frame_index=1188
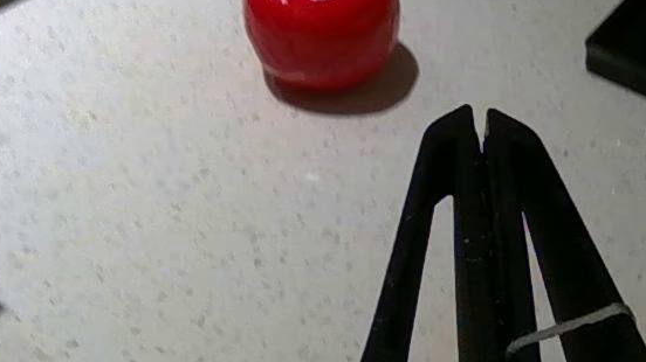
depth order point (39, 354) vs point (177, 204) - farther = point (177, 204)
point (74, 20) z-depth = 44 centimetres
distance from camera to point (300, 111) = 38 centimetres
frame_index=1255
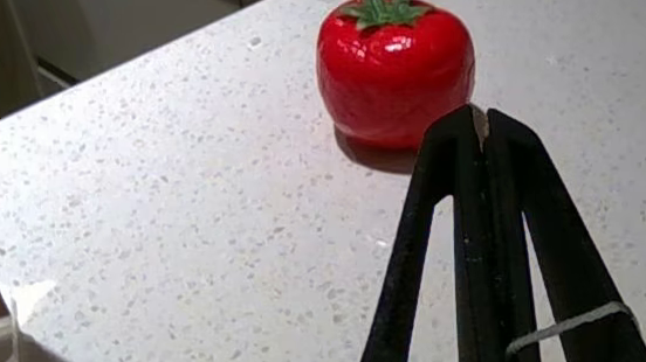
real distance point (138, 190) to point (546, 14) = 28 centimetres
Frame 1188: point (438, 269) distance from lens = 31 centimetres
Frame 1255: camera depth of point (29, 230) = 35 centimetres
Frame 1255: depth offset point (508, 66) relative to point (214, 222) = 8 centimetres
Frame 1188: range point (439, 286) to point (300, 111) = 12 centimetres
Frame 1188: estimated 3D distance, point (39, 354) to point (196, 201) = 9 centimetres
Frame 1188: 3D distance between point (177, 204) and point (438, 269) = 12 centimetres
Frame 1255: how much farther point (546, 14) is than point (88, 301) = 16 centimetres
